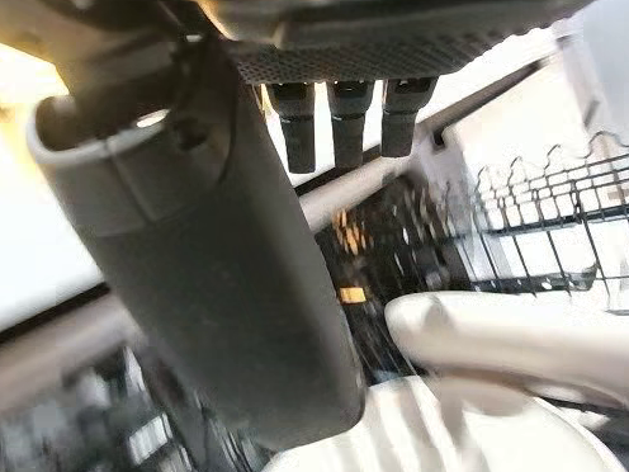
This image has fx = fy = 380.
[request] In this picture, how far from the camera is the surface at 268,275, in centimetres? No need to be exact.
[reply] 7 cm
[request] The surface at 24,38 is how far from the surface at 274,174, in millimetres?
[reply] 38 mm
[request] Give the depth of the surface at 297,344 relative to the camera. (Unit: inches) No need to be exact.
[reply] 3 in
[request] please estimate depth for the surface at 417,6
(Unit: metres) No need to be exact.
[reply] 0.05 m
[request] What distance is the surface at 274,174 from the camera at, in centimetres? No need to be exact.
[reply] 7 cm
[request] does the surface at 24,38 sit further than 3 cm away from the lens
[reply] yes
